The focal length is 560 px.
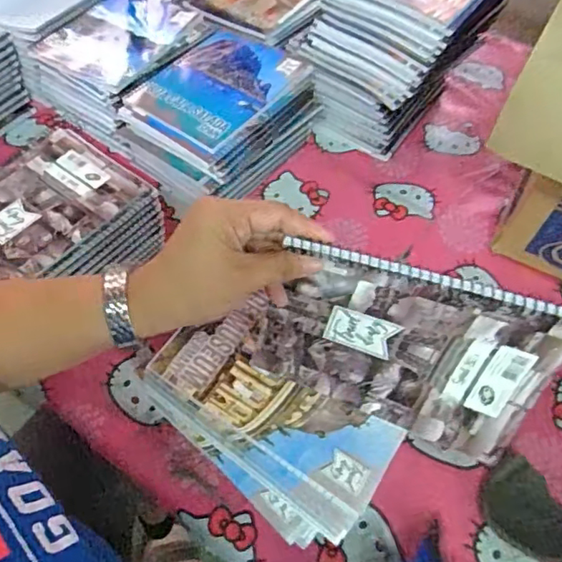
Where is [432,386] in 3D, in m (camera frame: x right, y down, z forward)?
(0.110, 0.077, 0.436)

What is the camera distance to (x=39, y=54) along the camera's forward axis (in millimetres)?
721

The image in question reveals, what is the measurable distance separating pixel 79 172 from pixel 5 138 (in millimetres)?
259

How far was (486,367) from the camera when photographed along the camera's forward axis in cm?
41.5

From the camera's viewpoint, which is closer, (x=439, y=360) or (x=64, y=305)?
(x=64, y=305)

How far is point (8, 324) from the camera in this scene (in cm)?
34.8

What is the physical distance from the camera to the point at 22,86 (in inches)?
30.42

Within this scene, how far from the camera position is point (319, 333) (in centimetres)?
43.7

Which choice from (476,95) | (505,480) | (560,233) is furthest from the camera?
(476,95)

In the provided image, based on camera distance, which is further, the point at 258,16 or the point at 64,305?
the point at 258,16

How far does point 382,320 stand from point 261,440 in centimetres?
13.2

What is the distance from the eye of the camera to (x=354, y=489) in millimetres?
430

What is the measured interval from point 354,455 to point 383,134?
0.472m

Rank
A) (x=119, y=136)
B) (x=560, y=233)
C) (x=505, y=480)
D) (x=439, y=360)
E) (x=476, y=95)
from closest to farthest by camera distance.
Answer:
(x=439, y=360), (x=505, y=480), (x=560, y=233), (x=119, y=136), (x=476, y=95)

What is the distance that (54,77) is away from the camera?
72.2cm

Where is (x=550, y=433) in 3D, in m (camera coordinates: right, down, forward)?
(0.259, 0.147, 0.591)

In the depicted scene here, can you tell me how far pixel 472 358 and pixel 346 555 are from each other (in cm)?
22.1

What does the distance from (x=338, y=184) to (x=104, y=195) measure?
32.4cm

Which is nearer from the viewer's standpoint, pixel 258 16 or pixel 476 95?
pixel 258 16

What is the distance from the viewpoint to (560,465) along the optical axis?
1.882 ft

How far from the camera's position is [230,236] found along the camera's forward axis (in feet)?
1.156

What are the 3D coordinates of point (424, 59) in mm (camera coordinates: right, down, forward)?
(158, -248, 640)

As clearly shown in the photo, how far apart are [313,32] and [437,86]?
24.9 cm
